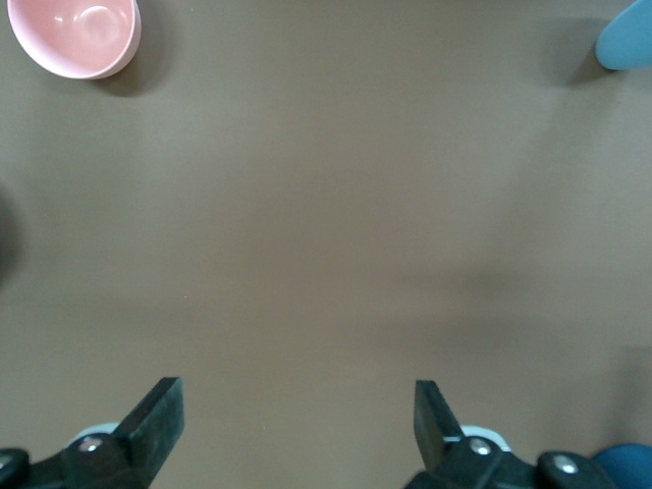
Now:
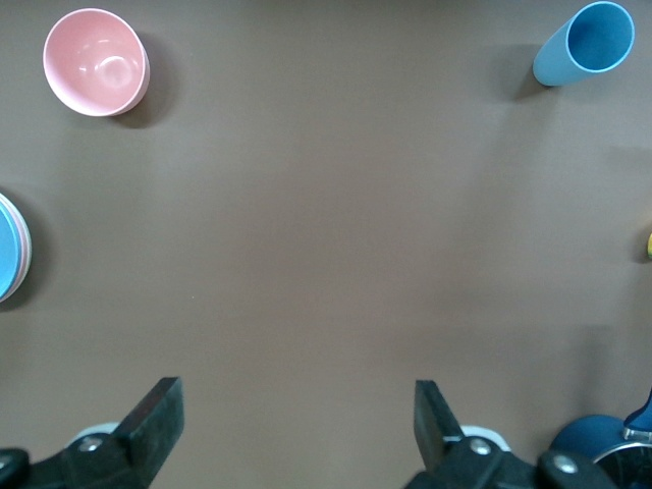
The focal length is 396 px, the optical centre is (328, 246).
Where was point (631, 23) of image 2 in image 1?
out of view
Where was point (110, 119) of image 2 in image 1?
[92, 83]
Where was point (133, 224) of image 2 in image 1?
[118, 210]
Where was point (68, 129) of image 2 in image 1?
[42, 93]
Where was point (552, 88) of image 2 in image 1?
[616, 72]
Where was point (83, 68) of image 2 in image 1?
[58, 18]
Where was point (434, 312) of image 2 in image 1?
[459, 324]
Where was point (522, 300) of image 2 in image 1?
[559, 314]
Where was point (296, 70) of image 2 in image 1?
[317, 36]
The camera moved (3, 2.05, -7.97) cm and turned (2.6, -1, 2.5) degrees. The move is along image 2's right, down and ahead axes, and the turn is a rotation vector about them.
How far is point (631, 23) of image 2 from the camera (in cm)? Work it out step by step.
Match in image 1: out of view, so can't triangulate
Depth ≈ 47.5 cm
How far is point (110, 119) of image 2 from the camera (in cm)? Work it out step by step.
Match in image 1: (92, 83)
Lens distortion: small
Without the rotation = (92, 83) rotated by (-2.6, 1, -2.5) degrees = (99, 115)
Disparity in x = 99 - 110 = -11 px
Pixels from centre = 99 - 328 = -229 px
Depth = (focal length · move right - pixels from centre · move ahead) / disparity = (396 · 3 - (-229) · (-7.97)) / (-11) = (1188 - 1825.13) / (-11) = -637.13 / (-11) = 57.9 cm
